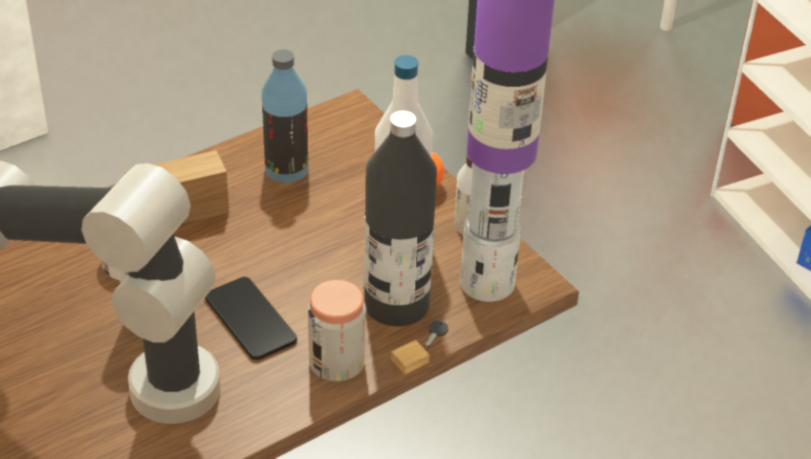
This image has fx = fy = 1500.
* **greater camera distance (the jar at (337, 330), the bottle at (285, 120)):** bottle
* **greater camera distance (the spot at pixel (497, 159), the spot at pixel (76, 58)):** spot at pixel (76, 58)
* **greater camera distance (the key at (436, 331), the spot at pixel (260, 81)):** spot at pixel (260, 81)
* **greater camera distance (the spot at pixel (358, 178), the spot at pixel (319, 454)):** spot at pixel (319, 454)
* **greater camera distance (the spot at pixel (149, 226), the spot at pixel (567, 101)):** spot at pixel (567, 101)
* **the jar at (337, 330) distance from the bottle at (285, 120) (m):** 0.40
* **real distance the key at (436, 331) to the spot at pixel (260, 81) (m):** 1.59
